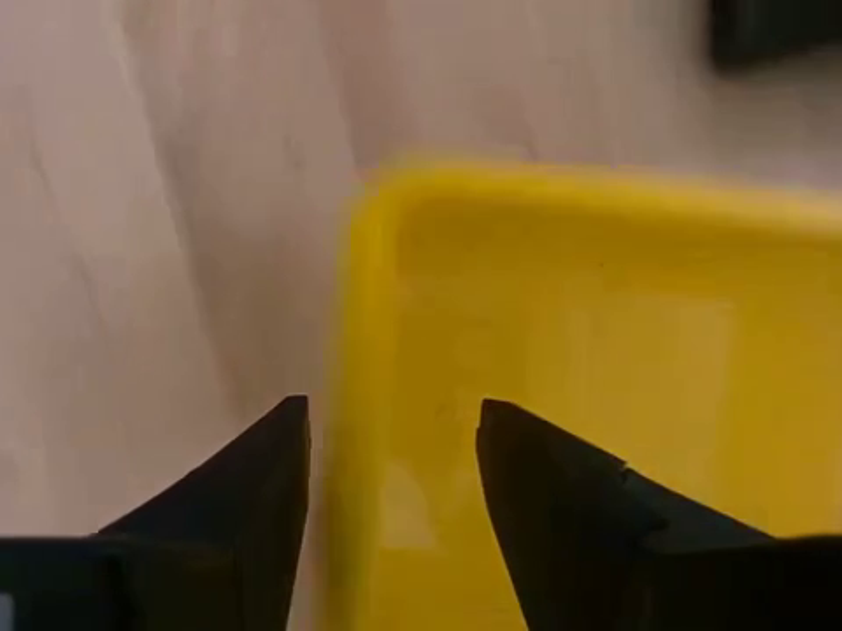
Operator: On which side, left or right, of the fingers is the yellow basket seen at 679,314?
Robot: Right
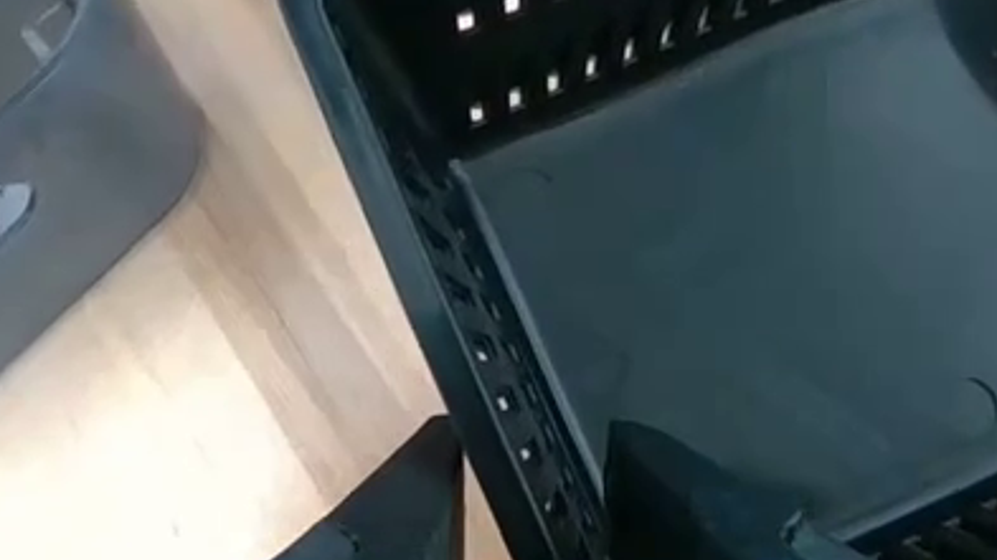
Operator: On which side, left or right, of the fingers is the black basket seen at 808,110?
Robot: Right
